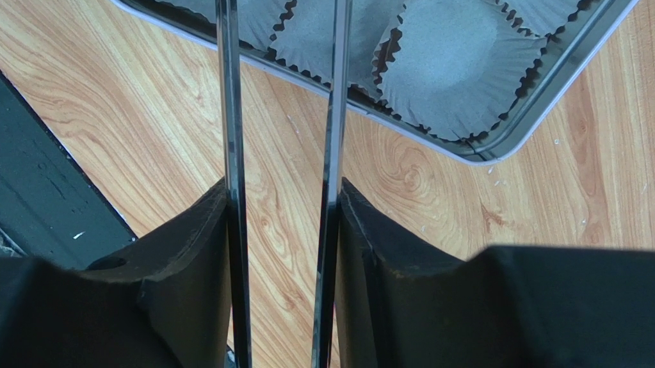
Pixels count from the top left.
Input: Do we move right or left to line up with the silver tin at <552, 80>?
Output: Right.
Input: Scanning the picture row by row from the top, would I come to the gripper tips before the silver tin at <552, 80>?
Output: No.
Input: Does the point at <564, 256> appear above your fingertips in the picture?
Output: No.
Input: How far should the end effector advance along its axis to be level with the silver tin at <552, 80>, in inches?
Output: 1.7 inches.
